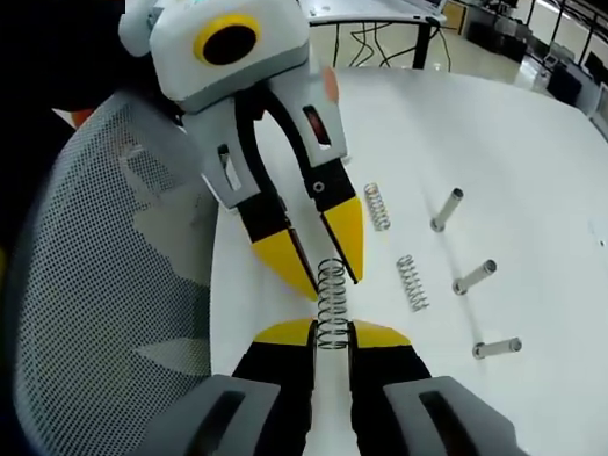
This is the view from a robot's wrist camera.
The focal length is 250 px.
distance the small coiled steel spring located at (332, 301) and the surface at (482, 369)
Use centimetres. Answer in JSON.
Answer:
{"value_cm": 17.3}
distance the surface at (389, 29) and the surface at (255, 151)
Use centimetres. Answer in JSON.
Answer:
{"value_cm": 421.5}
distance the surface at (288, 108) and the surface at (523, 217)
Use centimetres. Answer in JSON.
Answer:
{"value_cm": 31.4}
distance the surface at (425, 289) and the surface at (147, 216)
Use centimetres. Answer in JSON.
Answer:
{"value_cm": 27.0}
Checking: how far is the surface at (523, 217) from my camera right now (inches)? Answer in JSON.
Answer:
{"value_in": 8.8}
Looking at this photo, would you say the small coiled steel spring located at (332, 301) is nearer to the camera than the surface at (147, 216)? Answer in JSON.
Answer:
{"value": true}
